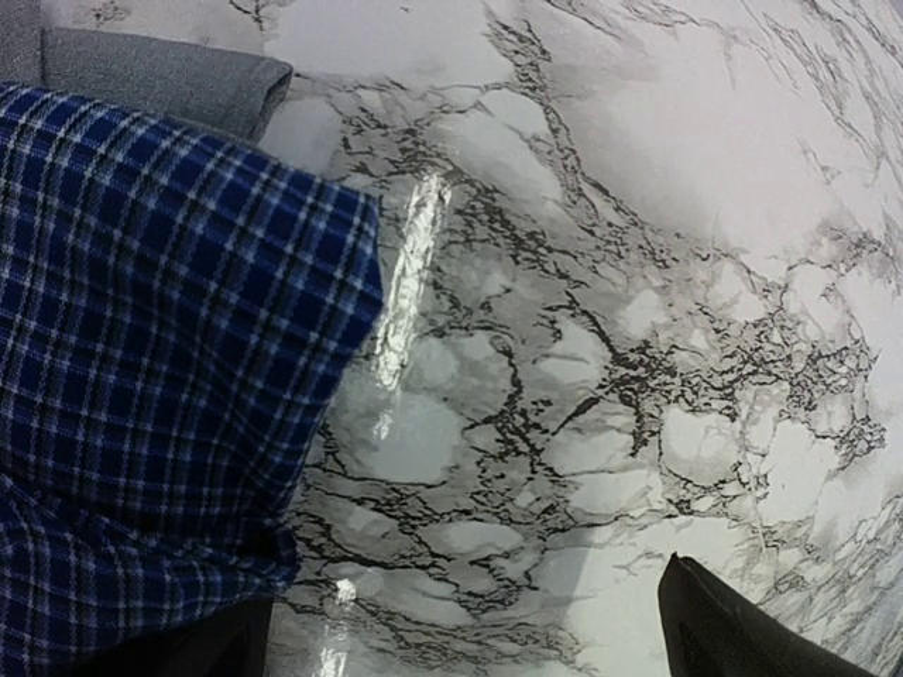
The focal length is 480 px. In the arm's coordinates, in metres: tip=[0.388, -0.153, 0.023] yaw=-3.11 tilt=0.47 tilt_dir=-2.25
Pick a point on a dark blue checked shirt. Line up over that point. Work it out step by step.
Dark blue checked shirt: pixel (148, 289)
Spot straight below the gripper: (443, 559)
Gap right in the image ≈ -0.050 m
Gap up in the image ≈ 0.066 m
Image right, in the arm's axes = (cos(yaw), sin(yaw)) = (cos(-3.11), sin(-3.11)) = (-1.000, -0.032)
Image up, in the arm's axes = (-sin(yaw), cos(yaw)) = (0.032, -1.000)
Move = gap right × image right + gap up × image up = -0.050 × (-1.000, -0.032) + 0.066 × (0.032, -1.000) = (0.052, -0.064) m
New position = tip + move = (0.388, -0.153) + (0.052, -0.064) = (0.440, -0.217) m
Distance to move = √(0.052² + (-0.064)²) = 0.082 m
Lined up to begin with (within 0.02 m)? 0.082 ≥ 0.02, so no
